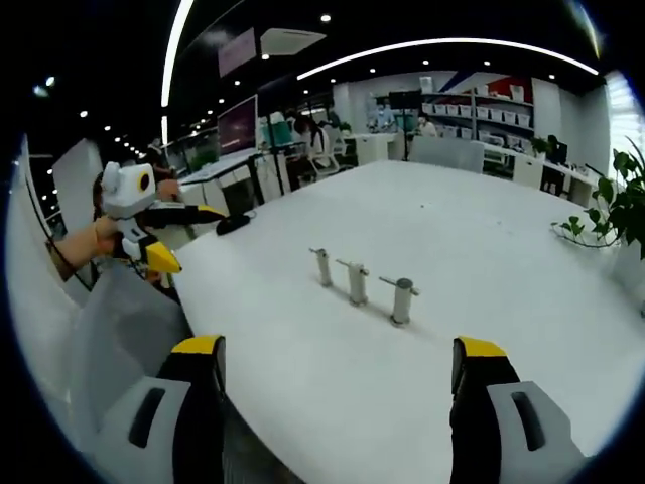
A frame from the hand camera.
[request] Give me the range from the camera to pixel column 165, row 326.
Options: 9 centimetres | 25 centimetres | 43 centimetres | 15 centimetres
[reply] 25 centimetres
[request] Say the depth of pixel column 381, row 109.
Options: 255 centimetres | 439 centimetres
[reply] 439 centimetres
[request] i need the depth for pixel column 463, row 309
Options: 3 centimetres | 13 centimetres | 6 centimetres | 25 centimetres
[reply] 25 centimetres
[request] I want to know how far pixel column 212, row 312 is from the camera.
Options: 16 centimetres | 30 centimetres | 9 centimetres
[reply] 30 centimetres
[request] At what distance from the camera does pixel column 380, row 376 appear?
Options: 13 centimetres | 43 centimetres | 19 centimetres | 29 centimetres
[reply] 19 centimetres
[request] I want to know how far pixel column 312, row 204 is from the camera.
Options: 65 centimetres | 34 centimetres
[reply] 65 centimetres
